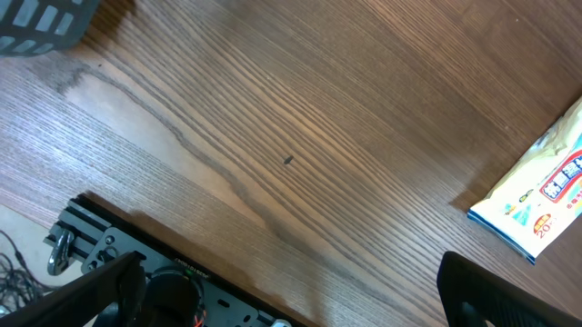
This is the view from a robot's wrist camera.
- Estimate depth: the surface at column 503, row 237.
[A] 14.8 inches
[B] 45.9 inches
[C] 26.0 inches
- [A] 14.8 inches
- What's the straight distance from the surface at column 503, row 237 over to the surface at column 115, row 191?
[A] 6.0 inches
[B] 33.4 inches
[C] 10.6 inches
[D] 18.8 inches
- [D] 18.8 inches
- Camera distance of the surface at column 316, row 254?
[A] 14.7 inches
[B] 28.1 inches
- [A] 14.7 inches
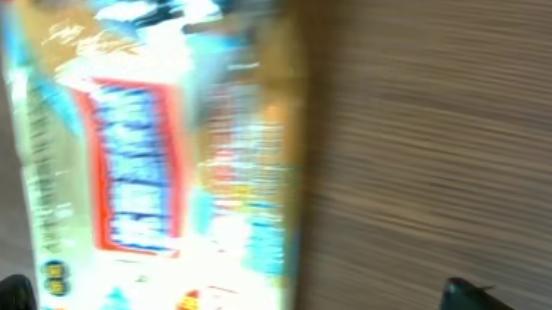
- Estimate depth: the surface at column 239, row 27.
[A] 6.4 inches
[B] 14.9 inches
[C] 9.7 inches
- [A] 6.4 inches
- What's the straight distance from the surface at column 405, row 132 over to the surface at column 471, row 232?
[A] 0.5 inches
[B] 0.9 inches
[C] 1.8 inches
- [C] 1.8 inches
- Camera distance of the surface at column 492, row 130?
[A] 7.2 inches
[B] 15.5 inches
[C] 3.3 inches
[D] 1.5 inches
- [A] 7.2 inches
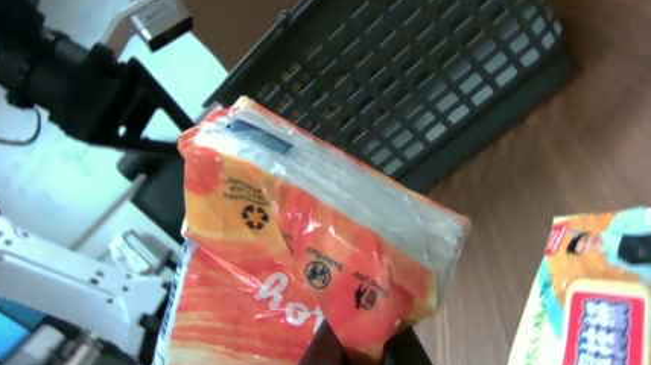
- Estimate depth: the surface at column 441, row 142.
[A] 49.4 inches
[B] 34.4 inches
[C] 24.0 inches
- [C] 24.0 inches
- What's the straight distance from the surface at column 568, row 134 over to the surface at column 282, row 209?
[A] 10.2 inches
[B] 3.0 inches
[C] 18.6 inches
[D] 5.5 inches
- [C] 18.6 inches
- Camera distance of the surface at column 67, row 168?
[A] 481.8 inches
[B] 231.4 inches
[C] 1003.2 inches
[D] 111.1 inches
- [D] 111.1 inches
